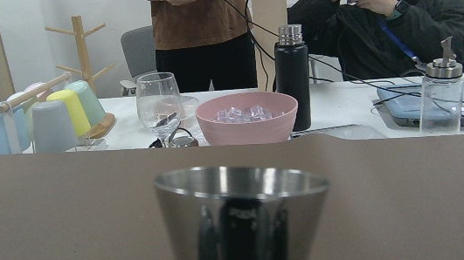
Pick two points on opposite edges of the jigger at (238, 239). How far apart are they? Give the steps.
Real size: about 6.7 cm
Edges: (170, 239), (311, 239)
Size in the image = 311 - 170 = 141 px
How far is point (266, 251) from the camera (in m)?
0.156
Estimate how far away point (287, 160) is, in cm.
52.0
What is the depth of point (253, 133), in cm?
70.2
